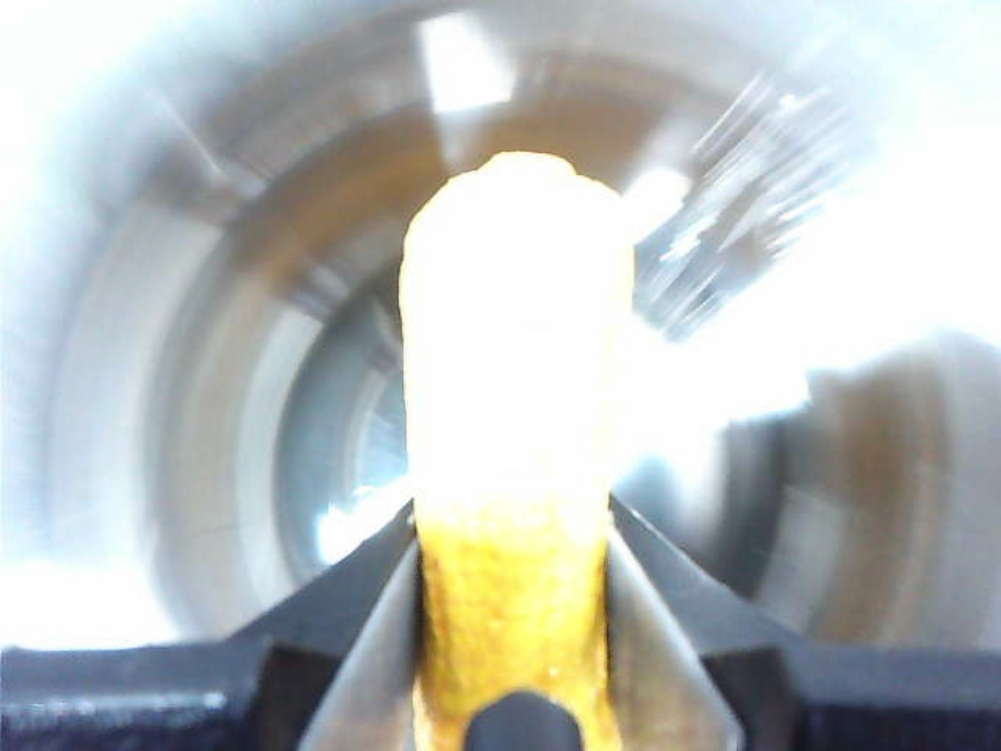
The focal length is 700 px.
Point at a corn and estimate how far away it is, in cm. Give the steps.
Pixel: (515, 424)
Edge pixels: (409, 451), (606, 451)
Apparent span = 606 - 409 = 197 px
Real span: about 3.1 cm
Depth = focal length * real span / apparent span = 700 * 3.1 / 197 = 11.0 cm
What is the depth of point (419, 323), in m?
0.103
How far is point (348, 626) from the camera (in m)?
0.086
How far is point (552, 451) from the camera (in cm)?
10.2
